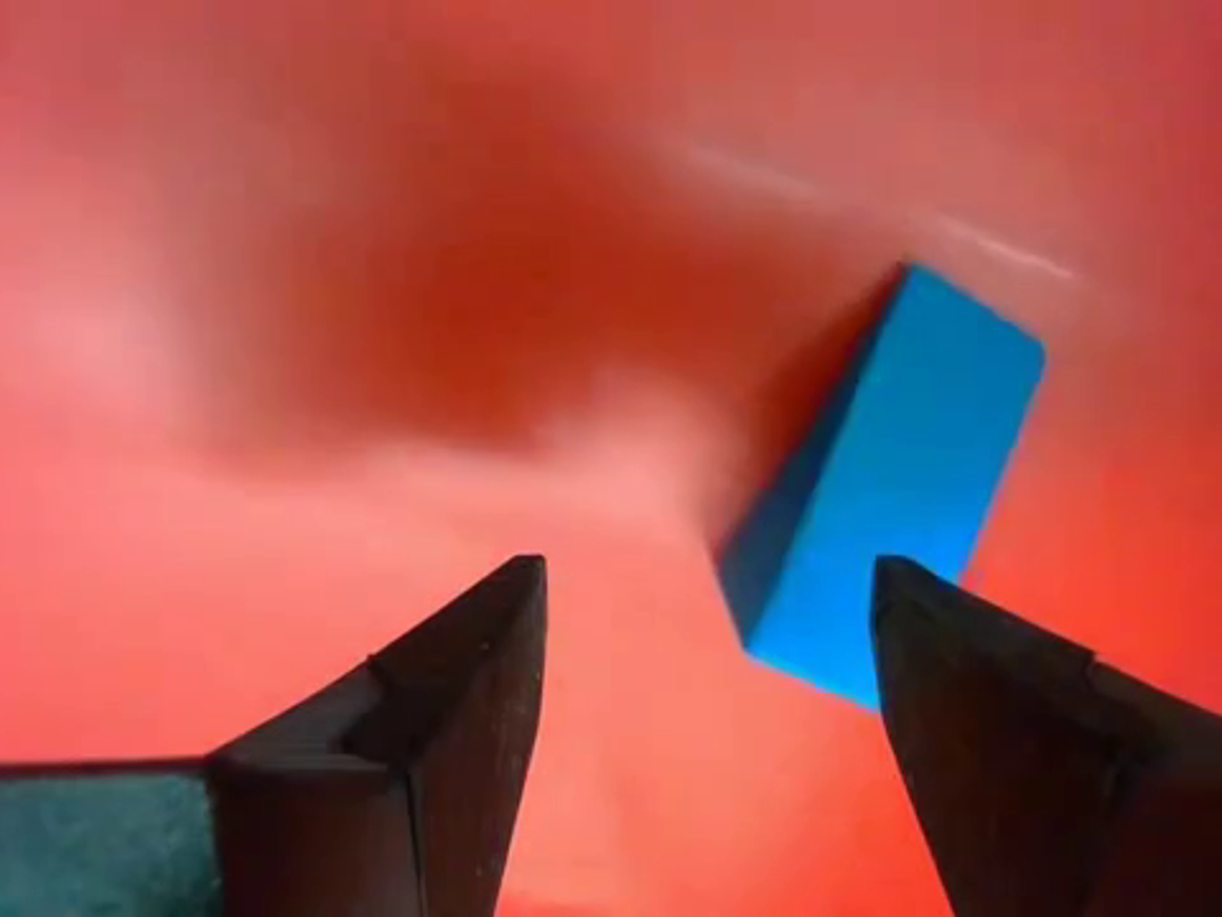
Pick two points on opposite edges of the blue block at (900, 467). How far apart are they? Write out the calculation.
Actual size ≈ 6.8 cm
Endpoints: (777, 667), (997, 312)
Apparent size = √((997 − 777)² + (667 − 312)²) = 418 px
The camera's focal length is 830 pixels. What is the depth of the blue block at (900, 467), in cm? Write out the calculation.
Depth = focal length × actual size ÷ apparent size = 830 × 6.8 ÷ 418 = 13.5 cm
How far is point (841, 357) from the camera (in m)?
0.138
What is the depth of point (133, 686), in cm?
14.9
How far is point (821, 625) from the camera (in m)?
0.132
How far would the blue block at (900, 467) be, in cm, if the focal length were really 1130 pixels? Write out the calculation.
Depth = focal length × actual size ÷ apparent size = 1130 × 6.8 ÷ 418 = 18.4 cm
